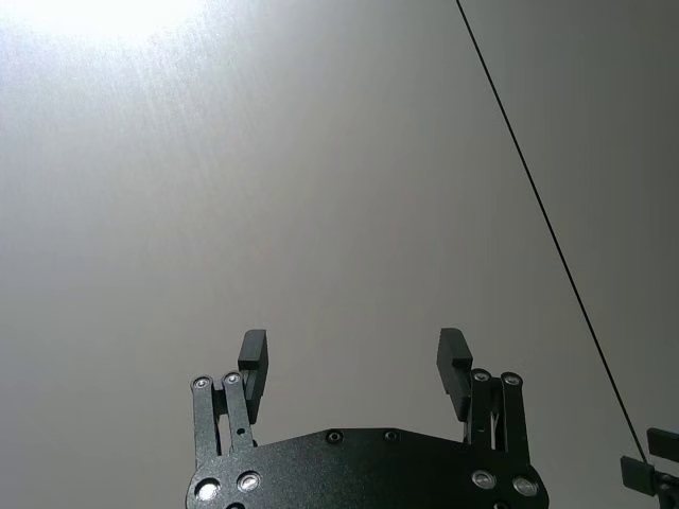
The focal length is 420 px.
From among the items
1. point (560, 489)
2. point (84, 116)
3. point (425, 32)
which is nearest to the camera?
point (84, 116)

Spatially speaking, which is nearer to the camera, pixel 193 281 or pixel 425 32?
pixel 193 281

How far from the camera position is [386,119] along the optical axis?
483 millimetres

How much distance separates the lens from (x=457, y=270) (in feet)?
1.53

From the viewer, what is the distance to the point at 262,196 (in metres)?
0.43

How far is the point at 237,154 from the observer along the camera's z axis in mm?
432

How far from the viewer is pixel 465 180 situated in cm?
49.0

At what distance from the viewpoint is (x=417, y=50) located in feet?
1.68

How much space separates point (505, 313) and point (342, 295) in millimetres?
191

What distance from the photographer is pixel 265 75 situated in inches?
18.13

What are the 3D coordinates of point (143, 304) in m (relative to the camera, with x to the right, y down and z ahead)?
(-0.180, 0.044, 0.384)

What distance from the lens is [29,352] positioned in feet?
1.17

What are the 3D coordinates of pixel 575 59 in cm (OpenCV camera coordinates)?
(31.9, -26.5, 55.6)

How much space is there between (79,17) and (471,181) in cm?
45.7

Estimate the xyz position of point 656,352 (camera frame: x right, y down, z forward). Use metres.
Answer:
(0.390, 0.118, 0.507)

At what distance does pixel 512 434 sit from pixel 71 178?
417mm

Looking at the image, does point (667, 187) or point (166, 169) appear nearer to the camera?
point (166, 169)

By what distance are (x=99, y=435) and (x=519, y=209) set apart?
19.48 inches

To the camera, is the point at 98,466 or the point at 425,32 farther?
the point at 425,32

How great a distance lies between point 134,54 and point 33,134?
0.13m

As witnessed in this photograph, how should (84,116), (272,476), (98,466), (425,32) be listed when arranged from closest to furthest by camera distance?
(272,476) < (98,466) < (84,116) < (425,32)

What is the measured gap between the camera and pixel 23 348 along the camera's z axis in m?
0.35

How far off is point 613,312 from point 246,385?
1.660 ft
